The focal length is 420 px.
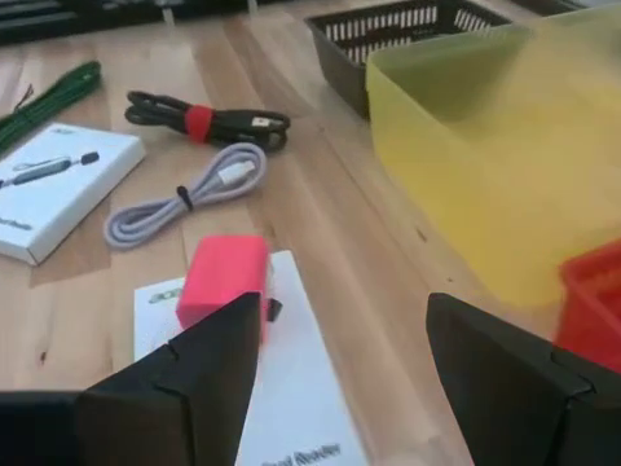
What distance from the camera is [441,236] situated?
0.256 metres

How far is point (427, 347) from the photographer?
0.204m

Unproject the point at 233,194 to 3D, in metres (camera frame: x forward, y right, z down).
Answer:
(0.275, -0.051, -0.025)

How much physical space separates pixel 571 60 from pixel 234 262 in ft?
1.101

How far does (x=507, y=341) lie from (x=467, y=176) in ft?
0.478

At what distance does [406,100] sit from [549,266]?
0.384ft

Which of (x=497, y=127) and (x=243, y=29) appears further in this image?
(x=243, y=29)

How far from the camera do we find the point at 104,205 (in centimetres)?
28.5

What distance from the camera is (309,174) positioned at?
30.1cm

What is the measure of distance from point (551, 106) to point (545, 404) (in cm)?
36.0

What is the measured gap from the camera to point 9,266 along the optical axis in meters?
0.249

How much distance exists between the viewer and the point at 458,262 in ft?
0.790

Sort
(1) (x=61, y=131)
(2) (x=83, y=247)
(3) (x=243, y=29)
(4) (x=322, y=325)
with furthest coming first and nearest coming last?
(3) (x=243, y=29)
(1) (x=61, y=131)
(2) (x=83, y=247)
(4) (x=322, y=325)

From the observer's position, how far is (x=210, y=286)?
0.169m

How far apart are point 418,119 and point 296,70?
222 mm

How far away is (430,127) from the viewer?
0.226m

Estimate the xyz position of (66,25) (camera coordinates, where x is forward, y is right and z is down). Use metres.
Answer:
(0.502, -0.296, -0.252)

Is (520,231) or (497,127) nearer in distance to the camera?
(520,231)

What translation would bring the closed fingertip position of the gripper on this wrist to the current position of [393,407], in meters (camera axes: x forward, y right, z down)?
(0.076, 0.028, 0.058)

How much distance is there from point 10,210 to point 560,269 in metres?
0.302

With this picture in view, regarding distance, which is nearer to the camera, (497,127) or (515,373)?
(515,373)

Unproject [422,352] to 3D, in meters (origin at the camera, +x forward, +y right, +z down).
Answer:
(0.203, 0.054, 0.058)

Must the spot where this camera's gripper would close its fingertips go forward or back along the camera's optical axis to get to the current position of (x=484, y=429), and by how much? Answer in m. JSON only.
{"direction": "back", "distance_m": 0.029}

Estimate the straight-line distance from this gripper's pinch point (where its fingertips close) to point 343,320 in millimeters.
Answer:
111

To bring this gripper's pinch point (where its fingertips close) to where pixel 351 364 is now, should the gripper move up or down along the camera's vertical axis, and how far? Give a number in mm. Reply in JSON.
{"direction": "down", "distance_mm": 43}

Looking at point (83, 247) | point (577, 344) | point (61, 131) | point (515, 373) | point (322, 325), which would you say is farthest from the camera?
point (61, 131)

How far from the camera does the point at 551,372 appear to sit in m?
0.065
